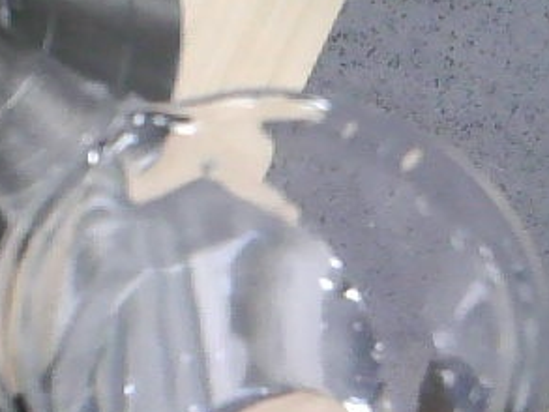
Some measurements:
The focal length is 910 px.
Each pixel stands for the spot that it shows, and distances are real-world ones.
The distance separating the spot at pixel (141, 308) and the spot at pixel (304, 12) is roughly 25.3 centimeters.
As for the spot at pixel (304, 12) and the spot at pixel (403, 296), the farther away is the spot at pixel (304, 12).
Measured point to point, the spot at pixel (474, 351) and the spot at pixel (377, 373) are 2.1 centimeters apart.
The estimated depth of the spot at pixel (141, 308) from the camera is 9.2 centimeters.
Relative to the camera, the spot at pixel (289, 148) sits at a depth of 10.5 centimeters.
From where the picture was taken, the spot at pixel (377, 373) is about 9.8 centimeters away.
